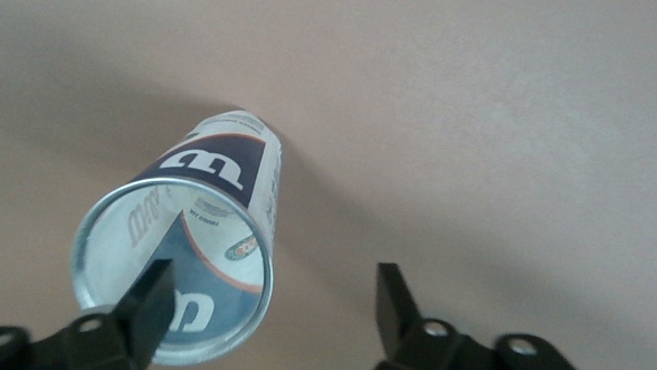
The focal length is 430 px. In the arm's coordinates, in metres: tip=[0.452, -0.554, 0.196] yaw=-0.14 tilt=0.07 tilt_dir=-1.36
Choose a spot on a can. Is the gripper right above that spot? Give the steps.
Can: at (146, 215)
Going straight down, the gripper lands at: (276, 285)
Error right in the picture ≈ -0.063 m
Error up in the picture ≈ 0.015 m
Picture right, in the arm's axes = (cos(yaw), sin(yaw)) = (cos(-0.14), sin(-0.14)) = (0.990, -0.140)
Picture up, in the arm's axes = (-sin(yaw), cos(yaw)) = (0.140, 0.990)
Move = error right × picture right + error up × picture up = -0.063 × (0.990, -0.140) + 0.015 × (0.140, 0.990) = (-0.060, 0.024) m
Target = tip + move = (0.452, -0.554) + (-0.060, 0.024) = (0.392, -0.530) m
Length of the move = √((-0.060)² + 0.024²) = 0.065 m
Lined up (within 0.02 m)? 0.065 ≥ 0.02, so no
